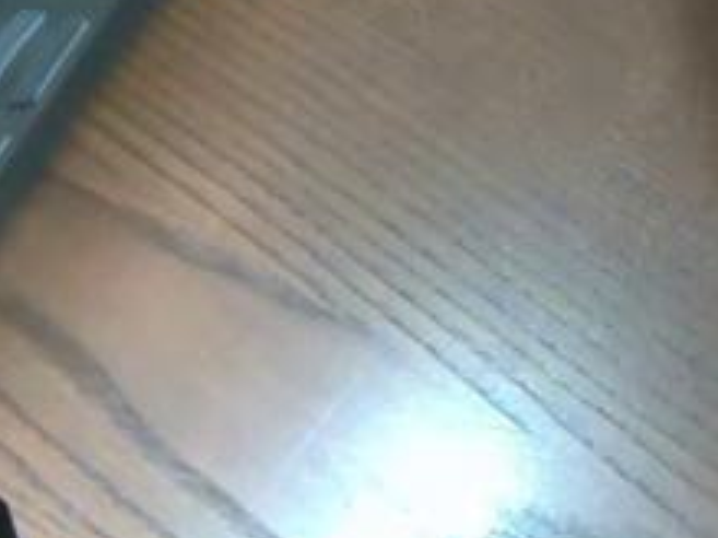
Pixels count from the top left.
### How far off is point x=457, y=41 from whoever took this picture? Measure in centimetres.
29.5

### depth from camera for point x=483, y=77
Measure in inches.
11.6

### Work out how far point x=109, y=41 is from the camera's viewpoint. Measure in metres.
0.310

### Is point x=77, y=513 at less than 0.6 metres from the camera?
Yes.

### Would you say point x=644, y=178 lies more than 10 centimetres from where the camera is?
Yes.

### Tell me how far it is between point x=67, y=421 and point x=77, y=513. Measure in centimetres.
2.8

